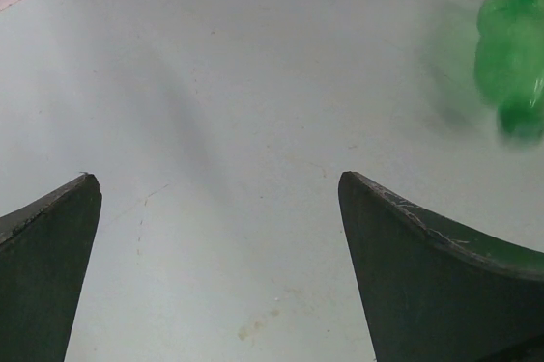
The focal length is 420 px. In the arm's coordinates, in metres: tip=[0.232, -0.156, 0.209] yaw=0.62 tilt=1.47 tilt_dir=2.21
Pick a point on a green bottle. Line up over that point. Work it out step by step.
Green bottle: at (519, 13)
Spot straight below the gripper: (270, 297)
Error right in the picture ≈ 0.215 m
Error up in the picture ≈ 0.184 m
Picture right, in the arm's axes = (cos(yaw), sin(yaw)) = (cos(0.62), sin(0.62)) = (0.814, 0.581)
Picture up, in the arm's axes = (-sin(yaw), cos(yaw)) = (-0.581, 0.814)
Move = error right × picture right + error up × picture up = 0.215 × (0.814, 0.581) + 0.184 × (-0.581, 0.814) = (0.068, 0.275) m
Goal = tip + move = (0.232, -0.156) + (0.068, 0.275) = (0.300, 0.119) m
Distance to move = √(0.068² + 0.275²) = 0.283 m
Already lined up (within 0.02 m)? 0.283 ≥ 0.02, so no
